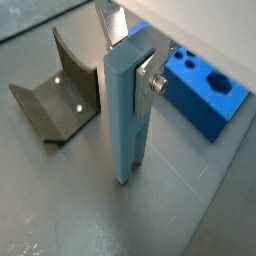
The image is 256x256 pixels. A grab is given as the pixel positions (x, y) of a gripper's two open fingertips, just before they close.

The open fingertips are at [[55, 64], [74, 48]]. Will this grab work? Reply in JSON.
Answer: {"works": true}

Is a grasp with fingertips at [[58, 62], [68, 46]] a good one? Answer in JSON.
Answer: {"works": true}

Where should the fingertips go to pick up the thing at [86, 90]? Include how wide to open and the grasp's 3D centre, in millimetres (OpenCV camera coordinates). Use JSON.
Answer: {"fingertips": [[56, 71], [82, 55]], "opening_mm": 56, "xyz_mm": [-105, -92, 295]}

